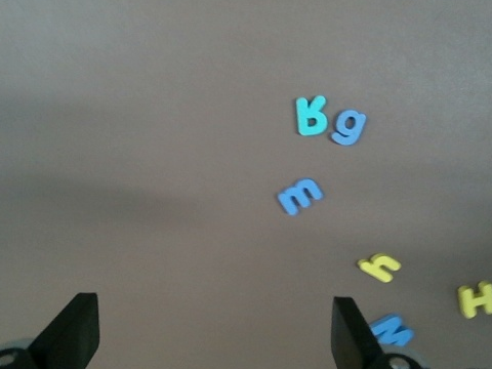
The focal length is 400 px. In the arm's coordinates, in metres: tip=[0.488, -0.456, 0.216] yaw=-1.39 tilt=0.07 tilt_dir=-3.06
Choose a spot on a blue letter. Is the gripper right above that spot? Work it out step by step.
Blue letter: at (345, 135)
Spot straight below the gripper: (231, 193)
Error right in the picture ≈ 0.107 m
Error up in the picture ≈ 0.054 m
Picture right, in the arm's axes = (cos(yaw), sin(yaw)) = (cos(-1.39), sin(-1.39)) = (0.180, -0.984)
Picture up, in the arm's axes = (-sin(yaw), cos(yaw)) = (0.984, 0.180)
Move = error right × picture right + error up × picture up = 0.107 × (0.180, -0.984) + 0.054 × (0.984, 0.180) = (0.072, -0.096) m
Goal = tip + move = (0.488, -0.456) + (0.072, -0.096) = (0.560, -0.552) m
Distance to move = √(0.072² + (-0.096)²) = 0.120 m
Lined up (within 0.02 m)? 0.120 ≥ 0.02, so no
